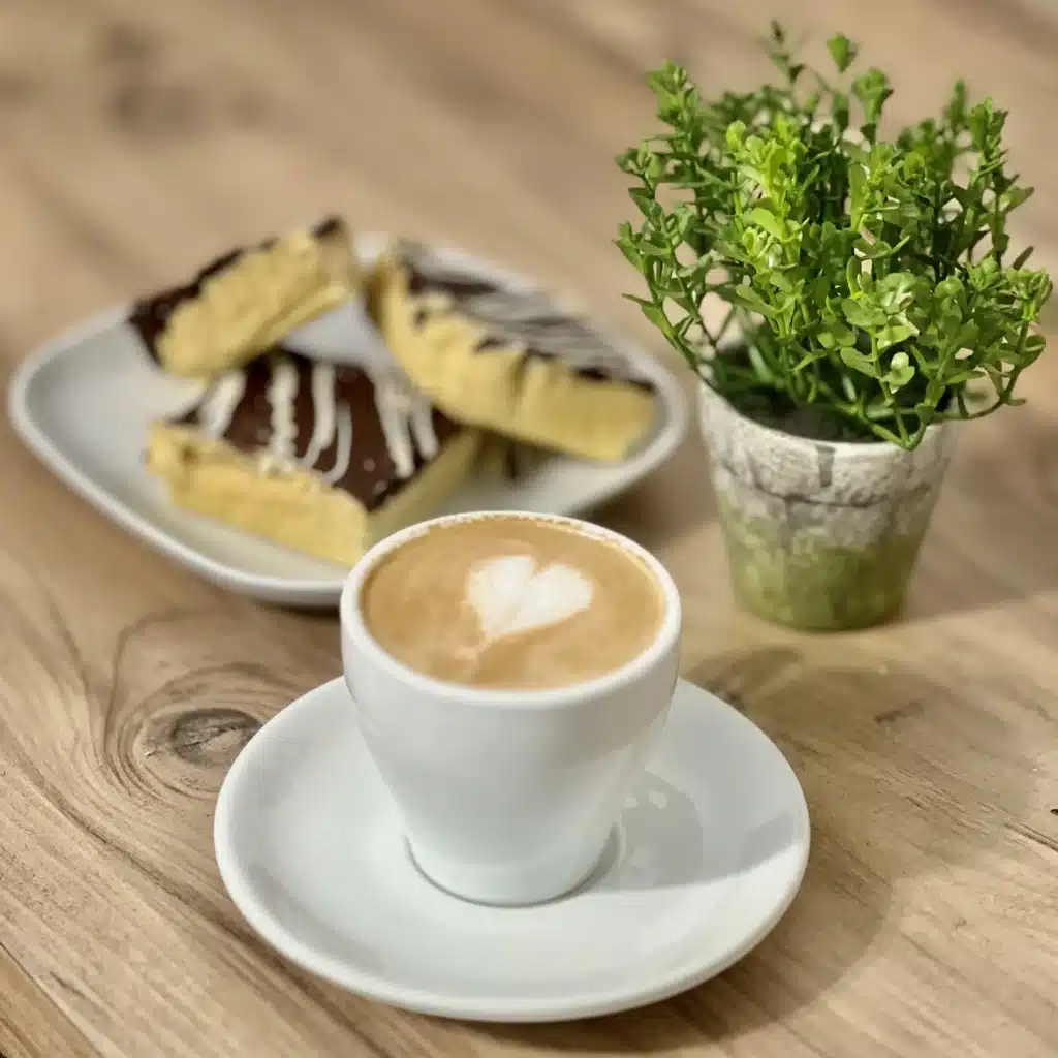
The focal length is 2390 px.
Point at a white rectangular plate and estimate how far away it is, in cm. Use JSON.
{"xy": [130, 390], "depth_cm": 85.2}
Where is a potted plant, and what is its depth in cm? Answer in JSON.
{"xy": [829, 316], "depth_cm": 64.8}
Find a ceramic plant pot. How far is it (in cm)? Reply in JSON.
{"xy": [820, 519], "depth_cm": 70.5}
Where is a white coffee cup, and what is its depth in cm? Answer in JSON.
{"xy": [509, 750], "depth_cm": 58.5}
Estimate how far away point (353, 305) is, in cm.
84.1
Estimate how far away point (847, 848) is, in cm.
65.5
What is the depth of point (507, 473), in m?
0.814
